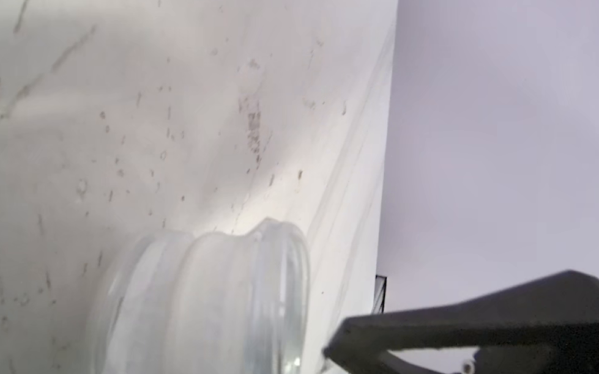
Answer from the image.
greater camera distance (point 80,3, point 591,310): point 591,310
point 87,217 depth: 100 millimetres
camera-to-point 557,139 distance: 547 millimetres
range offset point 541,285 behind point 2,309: 70 millimetres
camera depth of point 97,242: 104 millimetres
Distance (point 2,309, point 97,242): 30 millimetres
